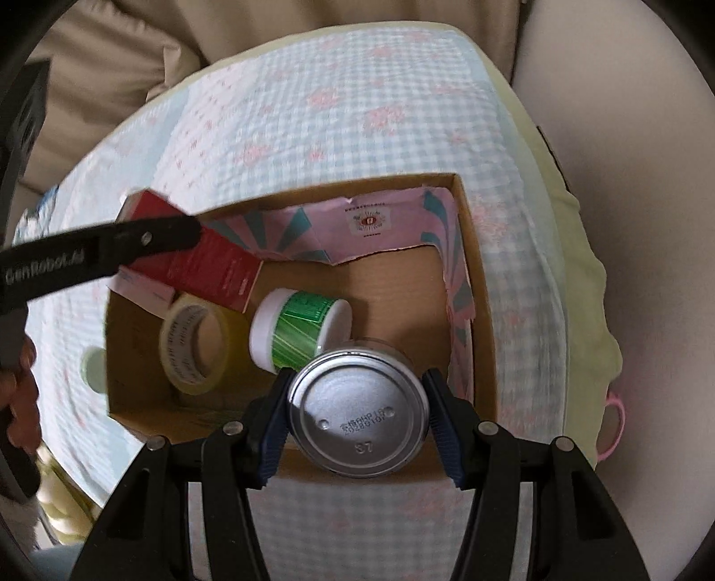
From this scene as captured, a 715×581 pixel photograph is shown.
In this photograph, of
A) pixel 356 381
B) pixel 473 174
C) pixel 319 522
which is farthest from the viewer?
pixel 473 174

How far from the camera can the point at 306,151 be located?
282 millimetres

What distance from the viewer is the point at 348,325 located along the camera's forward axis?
0.209m

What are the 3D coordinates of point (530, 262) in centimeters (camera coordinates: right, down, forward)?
(15.8, -4.0, 21.4)

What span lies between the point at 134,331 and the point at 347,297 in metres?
0.225

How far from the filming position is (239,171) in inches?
11.73

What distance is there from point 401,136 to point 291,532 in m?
0.437

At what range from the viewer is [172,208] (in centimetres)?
11.5

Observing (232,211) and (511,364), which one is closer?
(232,211)

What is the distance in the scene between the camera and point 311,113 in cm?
29.5

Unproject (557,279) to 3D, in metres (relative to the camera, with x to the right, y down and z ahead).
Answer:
(0.183, -0.023, 0.203)

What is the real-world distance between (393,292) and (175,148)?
458mm

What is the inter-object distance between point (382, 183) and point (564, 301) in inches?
7.54

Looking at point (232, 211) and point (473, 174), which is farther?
point (473, 174)

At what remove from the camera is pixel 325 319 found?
0.178 metres

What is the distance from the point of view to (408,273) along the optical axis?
0.231 meters

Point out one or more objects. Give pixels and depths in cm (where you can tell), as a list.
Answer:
- tape roll [196,344]: 26.0 cm
- pink ring [612,429]
- green label [299,330]: 17.6 cm
- red box [209,267]
- metal can [357,415]: 8.9 cm

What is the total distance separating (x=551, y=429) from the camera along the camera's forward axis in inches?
7.09
